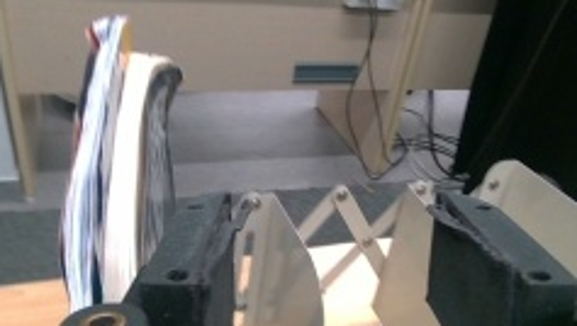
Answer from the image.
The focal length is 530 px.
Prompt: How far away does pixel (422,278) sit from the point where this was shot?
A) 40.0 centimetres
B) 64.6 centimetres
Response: A) 40.0 centimetres

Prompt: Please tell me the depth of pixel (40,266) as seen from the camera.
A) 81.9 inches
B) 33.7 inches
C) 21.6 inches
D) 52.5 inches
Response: D) 52.5 inches

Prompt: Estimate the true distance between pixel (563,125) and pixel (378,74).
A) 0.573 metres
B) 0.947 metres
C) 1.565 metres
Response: A) 0.573 metres

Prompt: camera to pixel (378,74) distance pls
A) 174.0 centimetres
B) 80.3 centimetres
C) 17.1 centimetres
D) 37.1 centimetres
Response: A) 174.0 centimetres

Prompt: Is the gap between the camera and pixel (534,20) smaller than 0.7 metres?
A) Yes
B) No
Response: B) No

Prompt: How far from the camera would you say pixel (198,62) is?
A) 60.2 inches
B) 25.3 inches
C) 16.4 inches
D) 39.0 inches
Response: A) 60.2 inches

